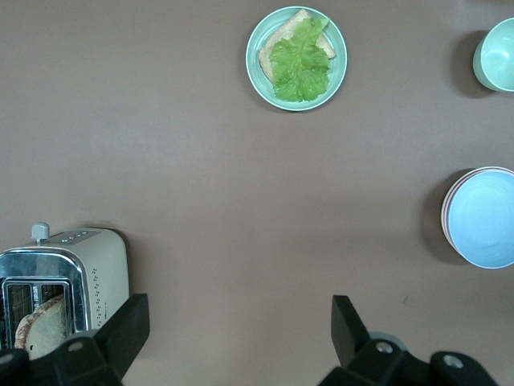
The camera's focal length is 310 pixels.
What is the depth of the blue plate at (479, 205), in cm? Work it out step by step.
Actual span ≈ 20.2 cm
Edge pixels: (478, 169), (478, 266)
Span in the image = 266 - 169 = 97 px
Distance from the camera = focal length × actual span / span in the image = 310 × 20.2 / 97 = 64.6 cm
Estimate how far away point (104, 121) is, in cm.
63.1
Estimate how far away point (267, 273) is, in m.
0.668
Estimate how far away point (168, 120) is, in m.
0.634
